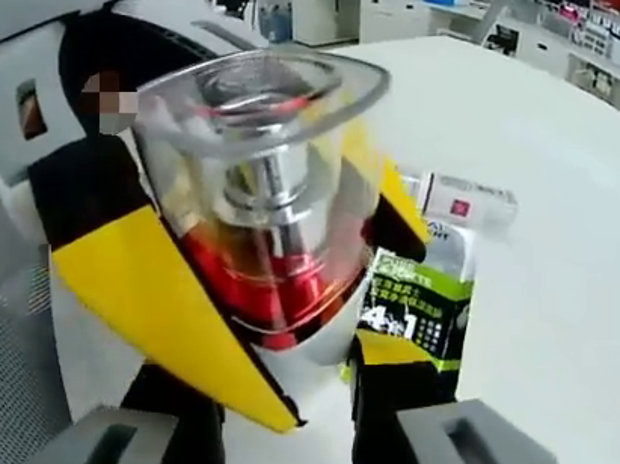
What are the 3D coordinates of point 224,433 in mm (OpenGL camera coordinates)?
(-44, -111, -144)

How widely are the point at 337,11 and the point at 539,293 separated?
12.298 ft

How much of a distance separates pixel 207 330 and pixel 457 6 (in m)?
2.959

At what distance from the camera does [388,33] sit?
2.304 m

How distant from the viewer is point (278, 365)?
78 millimetres

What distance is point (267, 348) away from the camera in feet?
0.238

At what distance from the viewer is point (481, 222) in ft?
0.807

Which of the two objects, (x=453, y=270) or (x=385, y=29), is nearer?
(x=453, y=270)

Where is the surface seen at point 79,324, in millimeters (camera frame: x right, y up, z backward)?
(-166, -74, -182)

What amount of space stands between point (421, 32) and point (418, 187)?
250.4 cm

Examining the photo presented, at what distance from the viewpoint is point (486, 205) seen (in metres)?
0.236

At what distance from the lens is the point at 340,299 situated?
0.074 m

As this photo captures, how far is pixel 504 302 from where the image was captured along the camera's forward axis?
0.641 ft

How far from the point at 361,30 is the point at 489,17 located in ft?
4.497

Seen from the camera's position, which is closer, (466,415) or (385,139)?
(466,415)

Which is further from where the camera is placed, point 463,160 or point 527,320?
point 463,160

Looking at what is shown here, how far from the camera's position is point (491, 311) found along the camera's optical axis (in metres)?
0.192

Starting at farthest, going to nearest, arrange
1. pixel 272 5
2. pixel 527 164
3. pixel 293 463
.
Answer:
pixel 272 5 → pixel 527 164 → pixel 293 463

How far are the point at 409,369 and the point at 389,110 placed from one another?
389 mm

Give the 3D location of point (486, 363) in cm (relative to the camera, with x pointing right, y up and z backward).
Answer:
(11.1, -8.6, -16.6)

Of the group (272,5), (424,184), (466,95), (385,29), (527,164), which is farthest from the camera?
(272,5)

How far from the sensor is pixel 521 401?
14.3cm

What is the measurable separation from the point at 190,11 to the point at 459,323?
0.218 m
